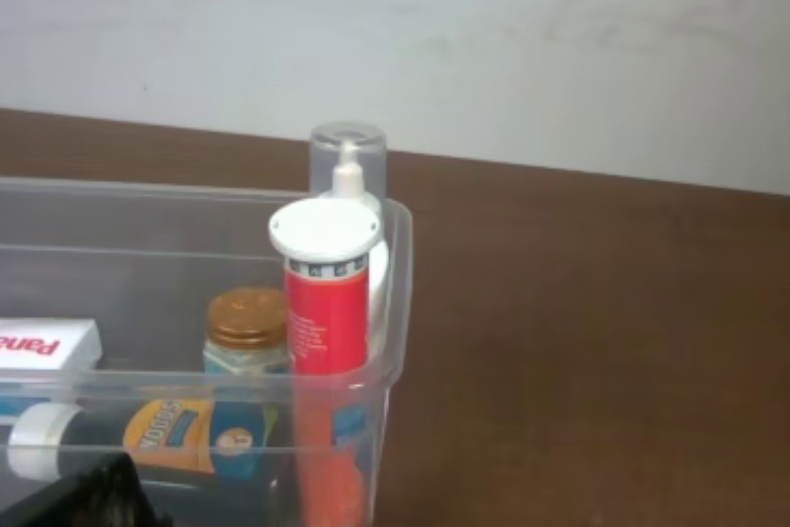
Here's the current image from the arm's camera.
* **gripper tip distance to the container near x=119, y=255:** 29.2 centimeters.
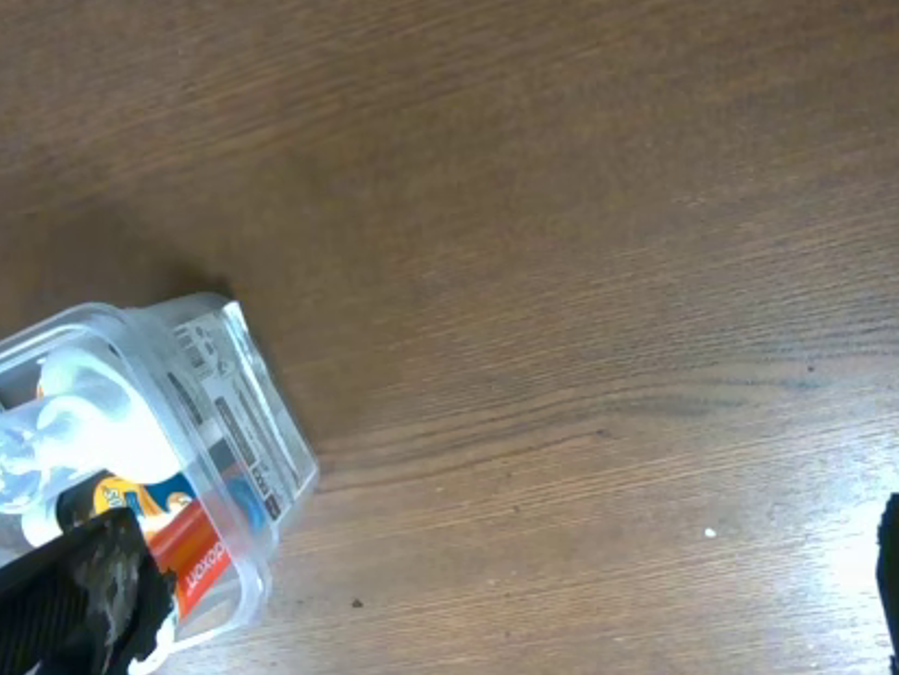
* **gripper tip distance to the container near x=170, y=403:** 19.6 centimeters.
